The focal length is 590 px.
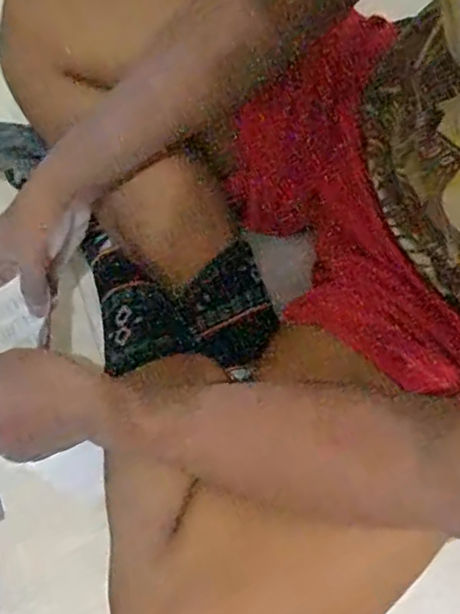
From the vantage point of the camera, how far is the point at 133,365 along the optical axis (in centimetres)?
52.4

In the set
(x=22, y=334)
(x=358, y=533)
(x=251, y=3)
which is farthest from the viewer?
(x=22, y=334)

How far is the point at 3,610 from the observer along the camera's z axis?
58.8cm

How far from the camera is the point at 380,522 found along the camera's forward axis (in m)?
0.377

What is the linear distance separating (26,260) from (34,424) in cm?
14.6

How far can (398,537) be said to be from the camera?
37.5 centimetres

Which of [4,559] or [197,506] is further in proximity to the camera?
[4,559]

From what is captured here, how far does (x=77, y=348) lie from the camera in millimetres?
635

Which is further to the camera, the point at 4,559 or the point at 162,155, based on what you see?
the point at 4,559

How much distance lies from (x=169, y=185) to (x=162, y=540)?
28.7cm

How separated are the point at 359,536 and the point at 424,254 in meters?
0.201

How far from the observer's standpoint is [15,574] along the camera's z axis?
0.597m

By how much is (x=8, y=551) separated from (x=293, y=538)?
343 mm

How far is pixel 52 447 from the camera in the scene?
17.95 inches

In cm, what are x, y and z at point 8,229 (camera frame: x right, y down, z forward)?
(-18.5, -6.6, 49.4)

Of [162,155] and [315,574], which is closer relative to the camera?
[315,574]

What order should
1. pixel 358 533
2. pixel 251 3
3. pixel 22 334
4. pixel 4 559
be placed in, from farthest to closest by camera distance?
pixel 4 559
pixel 22 334
pixel 251 3
pixel 358 533

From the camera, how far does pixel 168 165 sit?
1.675ft

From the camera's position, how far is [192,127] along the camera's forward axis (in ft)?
1.631

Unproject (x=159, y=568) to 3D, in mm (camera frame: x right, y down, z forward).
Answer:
(-48, 176, 413)

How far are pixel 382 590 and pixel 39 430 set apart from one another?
261 mm

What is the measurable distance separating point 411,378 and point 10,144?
0.453 metres

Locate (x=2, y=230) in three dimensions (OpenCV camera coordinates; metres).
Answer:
(-0.189, -0.065, 0.492)
